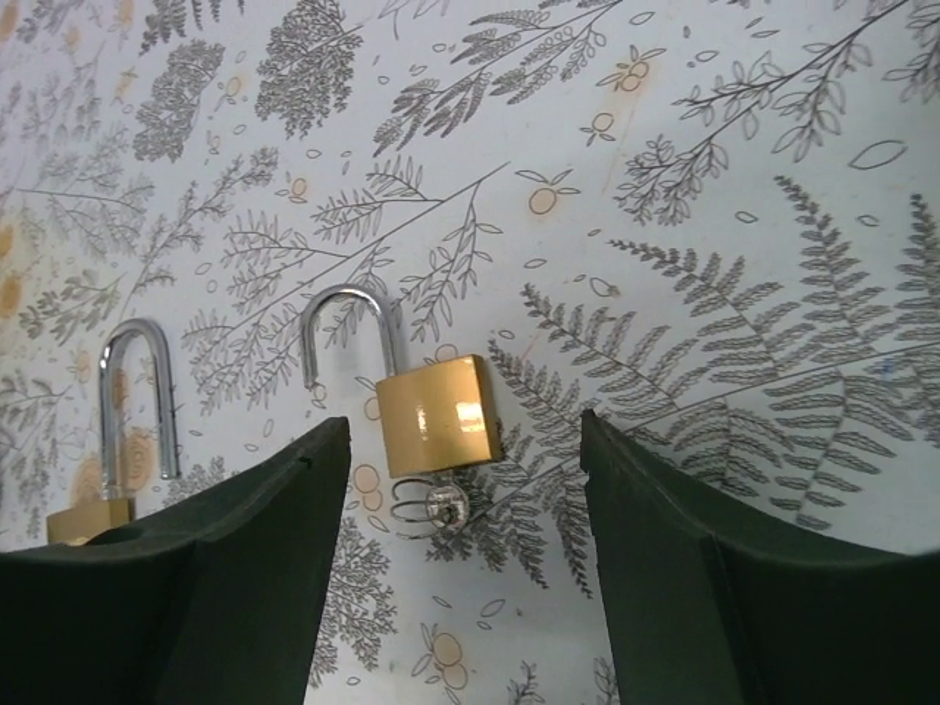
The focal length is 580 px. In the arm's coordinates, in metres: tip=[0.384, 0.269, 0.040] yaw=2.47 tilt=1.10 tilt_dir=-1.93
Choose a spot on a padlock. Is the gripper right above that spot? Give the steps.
Padlock: at (77, 525)
Where the gripper would land: (498, 433)
Offset right in the image ≈ -0.213 m
Offset up in the image ≈ -0.042 m
Image right, in the arm's axes = (cos(yaw), sin(yaw)) = (cos(2.47), sin(2.47)) = (-0.783, 0.622)
Image up, in the arm's axes = (-sin(yaw), cos(yaw)) = (-0.622, -0.783)
Move = offset right × image right + offset up × image up = -0.213 × (-0.783, 0.622) + (-0.042) × (-0.622, -0.783) = (0.193, -0.100) m
Goal = tip + move = (0.384, 0.269) + (0.193, -0.100) = (0.577, 0.169) m
Distance to move = √(0.193² + (-0.100)²) = 0.217 m
Lined up (within 0.02 m)? 0.217 ≥ 0.02, so no
